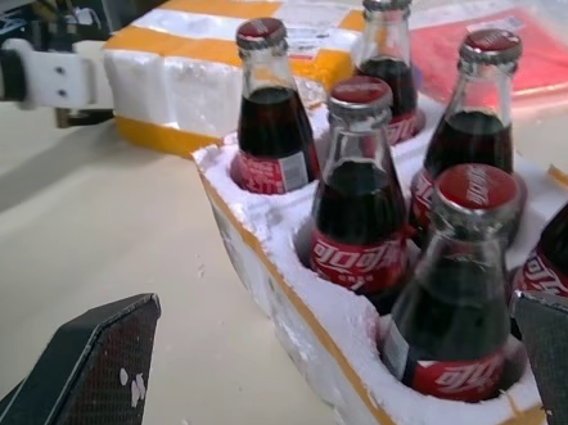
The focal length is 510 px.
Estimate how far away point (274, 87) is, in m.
0.290
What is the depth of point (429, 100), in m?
0.355
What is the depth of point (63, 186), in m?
0.488
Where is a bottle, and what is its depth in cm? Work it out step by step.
Location: (360, 208)
Opposite edges: (315, 195), (402, 195)
Size in pixels = 402 - 315 = 87 px
Actual size ≈ 4.3 cm
Depth = focal length * actual size / size in pixels = 510 * 4.3 / 87 = 25.2 cm
